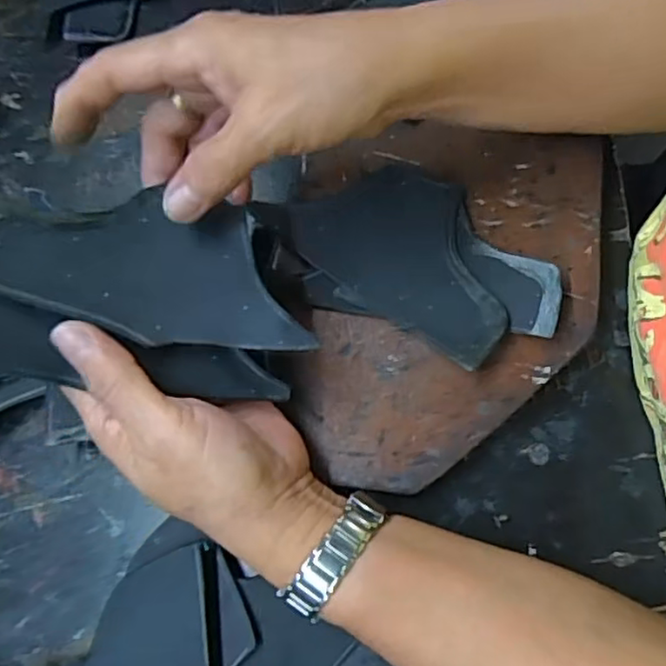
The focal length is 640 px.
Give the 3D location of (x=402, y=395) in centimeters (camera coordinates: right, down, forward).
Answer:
(3.7, 3.2, 32.4)

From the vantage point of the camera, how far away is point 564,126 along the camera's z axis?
12.50 inches

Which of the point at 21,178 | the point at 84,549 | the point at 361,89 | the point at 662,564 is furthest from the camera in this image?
the point at 21,178

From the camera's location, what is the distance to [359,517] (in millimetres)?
283

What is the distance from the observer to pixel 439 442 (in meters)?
0.31

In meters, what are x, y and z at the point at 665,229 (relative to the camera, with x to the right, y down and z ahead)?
(0.150, -0.046, 0.269)

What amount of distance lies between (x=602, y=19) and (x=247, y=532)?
27.0 cm

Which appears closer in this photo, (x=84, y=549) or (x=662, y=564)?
(x=662, y=564)

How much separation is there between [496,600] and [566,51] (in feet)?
0.79

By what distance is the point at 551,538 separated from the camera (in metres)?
0.31

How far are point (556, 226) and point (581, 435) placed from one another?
0.11 meters

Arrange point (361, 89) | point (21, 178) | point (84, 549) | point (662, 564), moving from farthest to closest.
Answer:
point (21, 178), point (84, 549), point (662, 564), point (361, 89)

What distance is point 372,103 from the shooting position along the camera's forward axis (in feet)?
0.87

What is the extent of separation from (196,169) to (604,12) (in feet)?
0.64

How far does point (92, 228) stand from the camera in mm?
295

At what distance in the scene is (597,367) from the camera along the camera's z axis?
0.33 meters

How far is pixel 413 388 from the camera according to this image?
32.5 centimetres

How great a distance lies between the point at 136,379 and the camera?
26.9cm

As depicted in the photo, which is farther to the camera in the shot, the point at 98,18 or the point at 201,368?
the point at 98,18

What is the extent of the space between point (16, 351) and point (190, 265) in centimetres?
7.6

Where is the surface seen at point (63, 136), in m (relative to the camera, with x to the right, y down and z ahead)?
(-0.112, -0.084, 0.296)

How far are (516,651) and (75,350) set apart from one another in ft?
0.69

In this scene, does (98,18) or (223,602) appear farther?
(98,18)
